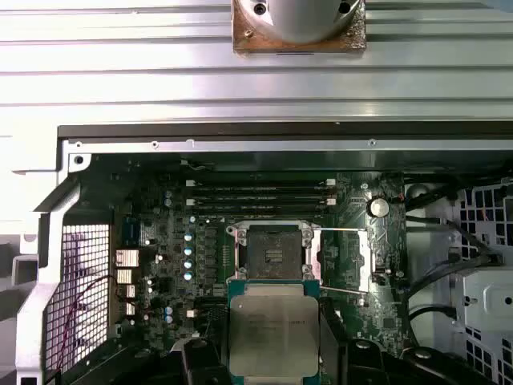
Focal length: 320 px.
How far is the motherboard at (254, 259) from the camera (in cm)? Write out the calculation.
Real size ~ 30.0 cm
Edge pixels: (118, 258), (406, 261)
Size in the image = sqrt((406 - 118)**2 + (261 - 258)**2) = 288 px
Distance = focal length * real size / size in the image = 320 * 30.0 / 288 = 33.3 cm
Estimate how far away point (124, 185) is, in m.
0.292
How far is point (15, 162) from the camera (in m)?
0.204
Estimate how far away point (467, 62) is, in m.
0.374
